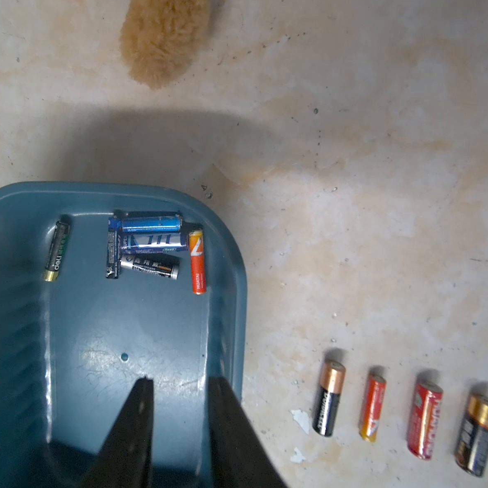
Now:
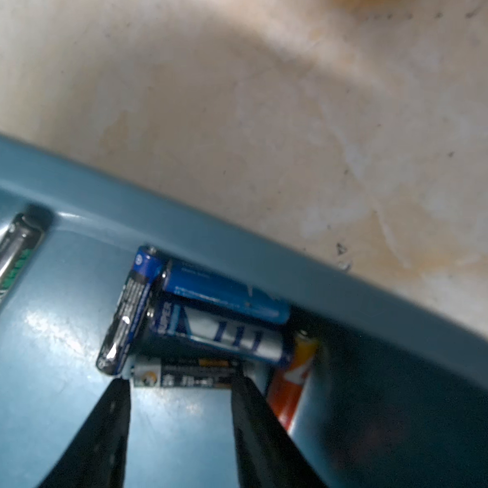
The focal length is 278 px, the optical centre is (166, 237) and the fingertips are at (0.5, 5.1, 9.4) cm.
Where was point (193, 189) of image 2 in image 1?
[126, 183]
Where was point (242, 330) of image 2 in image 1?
[160, 236]
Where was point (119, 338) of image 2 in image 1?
[111, 260]
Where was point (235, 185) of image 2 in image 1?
[145, 174]
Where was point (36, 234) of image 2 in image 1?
[66, 227]
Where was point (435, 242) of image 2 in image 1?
[249, 167]
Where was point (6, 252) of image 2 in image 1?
[57, 237]
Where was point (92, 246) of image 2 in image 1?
[90, 224]
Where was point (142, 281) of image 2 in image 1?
[113, 230]
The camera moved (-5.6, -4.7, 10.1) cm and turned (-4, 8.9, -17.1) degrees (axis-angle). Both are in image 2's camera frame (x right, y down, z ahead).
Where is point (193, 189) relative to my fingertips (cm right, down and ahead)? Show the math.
Same point in image 1: (126, 183)
Lens distortion: small
Corrected for the turn = (126, 183) rotated by (4, -8.9, 17.1) degrees = (102, 144)
Disparity in x = 102 − 193 = -91 px
Pixels from centre = 102 − 166 = -64 px
Depth = (focal length × move right − pixels from centre × move ahead) ÷ disparity = (278 × (-5.6) − (-64) × 10.1) ÷ (-91) = (-1556.8 − (-646.4)) ÷ (-91) = -910.4 ÷ (-91) = 10.0 cm
Right of the camera = (x − centre x) × depth ÷ focal length = (193 − 166) × 10.0 ÷ 278 = 1.0 cm
Down from the camera = (y − centre y) × depth ÷ focal length = (189 − 237) × 10.0 ÷ 278 = -1.7 cm
From the fingertips = (right, down, depth) − fingertips = (1.0, -1.7, 10.0) − (0.5, 5.1, 9.4) = (0.5, -6.8, 0.6) cm
Between the fingers? no
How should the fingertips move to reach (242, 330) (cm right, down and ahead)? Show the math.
Same point in image 1: (160, 236)
Lens distortion: small
Corrected for the turn = (160, 236) rotated by (4, -8.9, 17.1) degrees = (120, 208)
Disparity in x = 120 − 242 = -122 px
Pixels from centre = 120 − 166 = -46 px
Depth = (focal length × move right − pixels from centre × move ahead) ÷ disparity = (278 × (-5.6) − (-46) × 10.1) ÷ (-122) = (-1556.8 − (-464.6)) ÷ (-122) = -1092.2 ÷ (-122) = 9.0 cm
Right of the camera ≈ 2.5 cm
Down from the camera ≈ 2.8 cm
From the fingertips = (right, down, depth) − fingertips = (2.5, 2.8, 9.0) − (0.5, 5.1, 9.4) = (2.0, -2.3, -0.4) cm
Between the fingers? no
